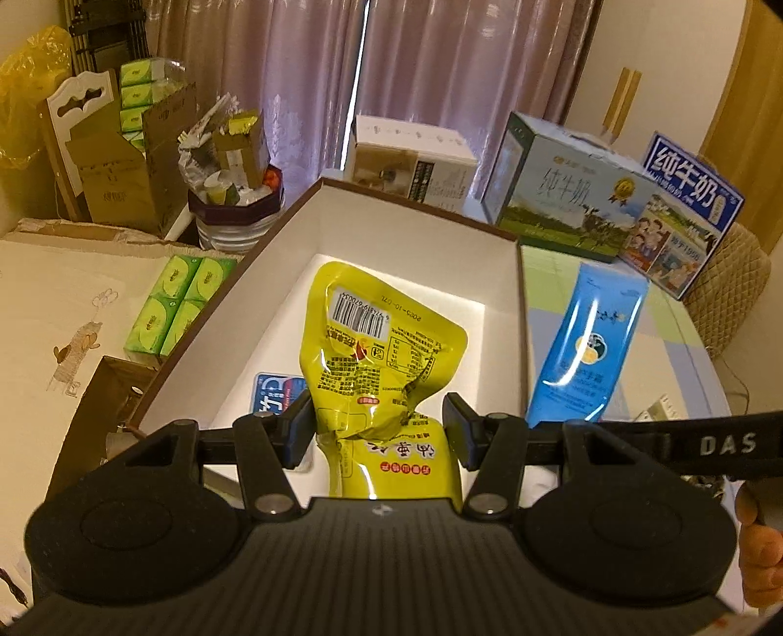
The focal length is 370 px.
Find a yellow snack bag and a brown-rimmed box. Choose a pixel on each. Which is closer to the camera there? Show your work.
Yellow snack bag: at (376, 352), depth ≈ 14.6 cm
Brown-rimmed box: at (460, 265), depth ≈ 43.0 cm
Depths: 14.6 < 43.0
Closer to the camera: yellow snack bag
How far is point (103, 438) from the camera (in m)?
0.438
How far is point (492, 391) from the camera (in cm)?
31.8
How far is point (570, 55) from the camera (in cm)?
97.1
